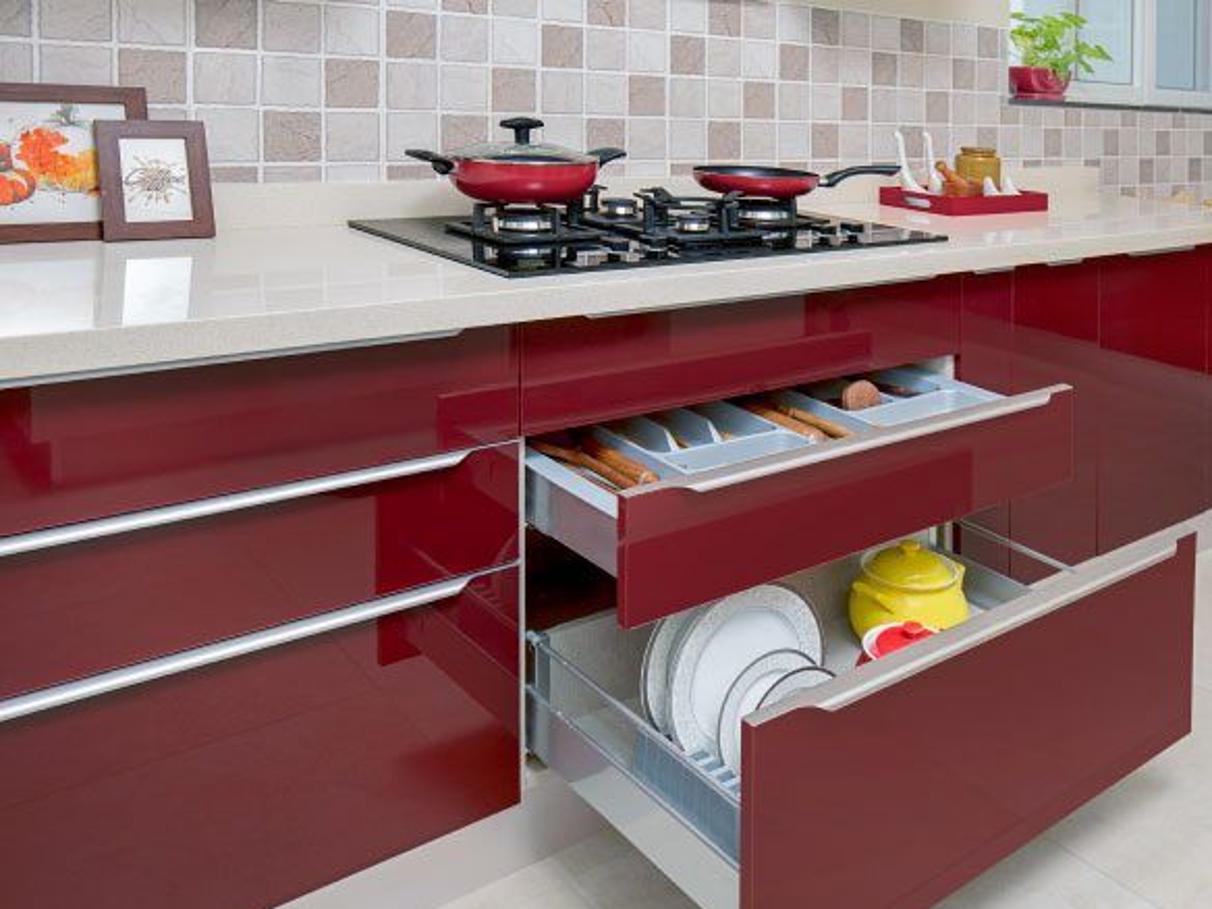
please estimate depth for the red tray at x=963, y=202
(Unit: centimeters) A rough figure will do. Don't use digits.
three hundred sixty-one centimetres

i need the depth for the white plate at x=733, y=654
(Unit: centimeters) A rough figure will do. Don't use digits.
two hundred seventy-seven centimetres

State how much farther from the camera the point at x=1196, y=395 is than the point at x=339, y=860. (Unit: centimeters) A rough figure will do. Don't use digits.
one hundred thirty-five centimetres

